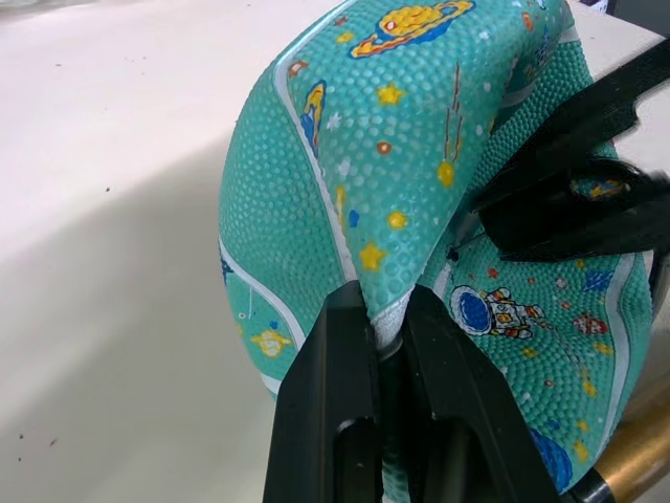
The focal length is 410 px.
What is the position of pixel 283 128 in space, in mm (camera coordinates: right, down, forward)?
(-12, -29, 99)

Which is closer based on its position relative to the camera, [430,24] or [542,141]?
[430,24]

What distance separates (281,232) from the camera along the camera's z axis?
108 mm

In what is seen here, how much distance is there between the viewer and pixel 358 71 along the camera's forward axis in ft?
0.279

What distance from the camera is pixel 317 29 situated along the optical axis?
0.332 ft

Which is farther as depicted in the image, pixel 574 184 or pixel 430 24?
pixel 574 184

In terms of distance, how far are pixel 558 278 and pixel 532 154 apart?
0.140ft

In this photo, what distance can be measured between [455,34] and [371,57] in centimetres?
1.8

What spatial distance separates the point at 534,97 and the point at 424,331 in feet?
0.326

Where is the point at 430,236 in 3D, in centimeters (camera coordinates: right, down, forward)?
(1.8, -0.2, 7.6)

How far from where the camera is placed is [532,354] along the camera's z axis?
0.116 metres

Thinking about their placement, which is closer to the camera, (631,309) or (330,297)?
(330,297)

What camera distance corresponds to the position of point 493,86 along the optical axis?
85 mm

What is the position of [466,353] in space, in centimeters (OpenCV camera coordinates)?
(2.1, 1.7, 6.7)

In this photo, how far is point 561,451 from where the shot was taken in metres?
0.092

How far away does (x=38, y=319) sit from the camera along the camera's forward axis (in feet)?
0.635

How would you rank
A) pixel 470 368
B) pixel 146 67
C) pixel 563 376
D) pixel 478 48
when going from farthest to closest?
1. pixel 146 67
2. pixel 563 376
3. pixel 478 48
4. pixel 470 368

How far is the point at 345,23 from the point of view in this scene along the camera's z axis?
98mm

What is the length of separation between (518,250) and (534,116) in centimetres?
4.3

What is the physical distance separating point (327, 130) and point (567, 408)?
88 mm

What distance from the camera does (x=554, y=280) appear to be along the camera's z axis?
136mm

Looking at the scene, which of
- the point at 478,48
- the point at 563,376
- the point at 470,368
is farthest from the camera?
the point at 563,376
